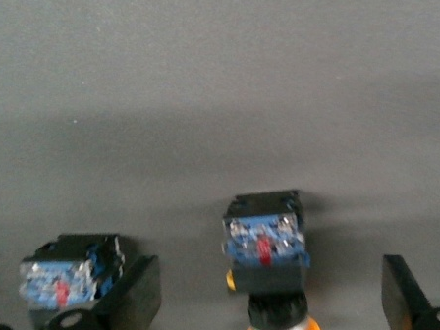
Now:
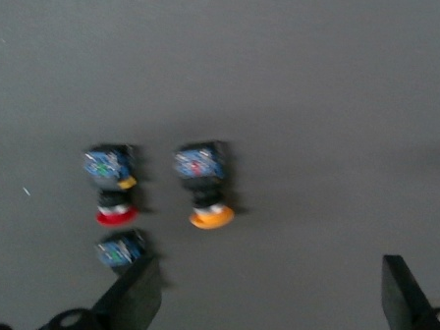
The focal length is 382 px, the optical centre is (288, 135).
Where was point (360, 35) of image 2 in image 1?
[402, 85]
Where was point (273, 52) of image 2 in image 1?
[239, 94]
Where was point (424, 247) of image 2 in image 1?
out of view
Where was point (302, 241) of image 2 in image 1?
out of view
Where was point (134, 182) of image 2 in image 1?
out of view
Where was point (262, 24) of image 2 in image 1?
[225, 40]
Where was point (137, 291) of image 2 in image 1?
on the gripper
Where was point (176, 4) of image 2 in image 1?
out of view
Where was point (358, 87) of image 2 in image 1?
[386, 175]
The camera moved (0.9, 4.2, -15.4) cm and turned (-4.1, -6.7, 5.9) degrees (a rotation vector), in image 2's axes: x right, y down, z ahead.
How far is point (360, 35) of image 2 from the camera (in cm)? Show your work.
Same point in image 1: (402, 85)
Lens distortion: small
Corrected for the turn = (402, 85) rotated by (4.1, 6.7, -5.9) degrees = (447, 40)
Shift in x = 447 - 360 = 87 px
Pixels from centre = 447 - 288 = 159 px
Depth = (focal length * move right - pixels from centre * move ahead) / shift = (382 * 0.9 - 159 * (-15.4)) / 87 = (343.8 - (-2448.6)) / 87 = 2792.4 / 87 = 32.1 cm
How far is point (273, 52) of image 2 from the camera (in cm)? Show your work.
Same point in image 1: (239, 94)
Lens distortion: small
Corrected for the turn = (239, 94) rotated by (4.1, 6.7, -5.9) degrees = (278, 70)
Shift in y = 70 - 52 = 18 px
Pixels from centre = 70 - 135 = -65 px
Depth = (focal length * move down - pixels from centre * move ahead) / shift = (382 * 4.2 - (-65) * (-15.4)) / 18 = (1604.4 - 1001) / 18 = 603.4 / 18 = 33.5 cm
